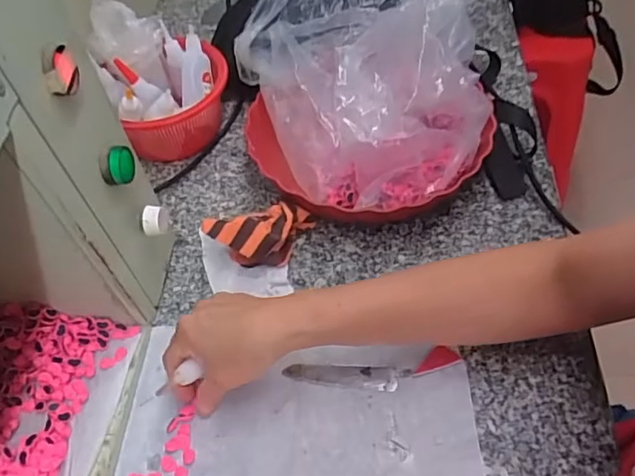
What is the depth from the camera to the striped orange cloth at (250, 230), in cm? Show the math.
Edges: (213, 240), (313, 217)
True span across the line of sight ≈ 9.7 cm
Span in the image = √((313 − 213)² + (240 − 217)²) = 103 px
Focal length ≈ 530 px
Distance from the camera = focal length × true span / span in the image = 530 × 9.7 / 103 = 49.9 cm
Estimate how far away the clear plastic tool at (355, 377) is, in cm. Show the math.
Edges: (281, 372), (409, 377)
True span across the line of sight ≈ 10.6 cm
Span in the image = √((409 − 281)² + (377 − 372)²) = 128 px
Distance from the camera = focal length × true span / span in the image = 530 × 10.6 / 128 = 43.9 cm
